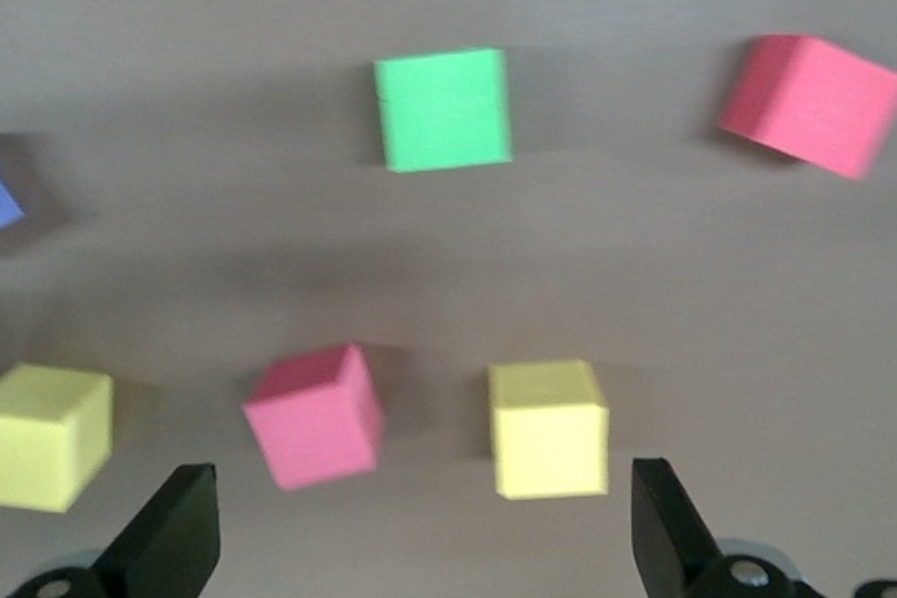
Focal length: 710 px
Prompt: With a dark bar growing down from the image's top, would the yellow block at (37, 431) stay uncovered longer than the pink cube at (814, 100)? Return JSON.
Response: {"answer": "yes"}

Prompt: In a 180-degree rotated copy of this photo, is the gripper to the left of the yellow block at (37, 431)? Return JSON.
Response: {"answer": "yes"}

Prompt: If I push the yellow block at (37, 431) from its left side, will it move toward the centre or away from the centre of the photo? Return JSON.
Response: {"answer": "toward the centre"}

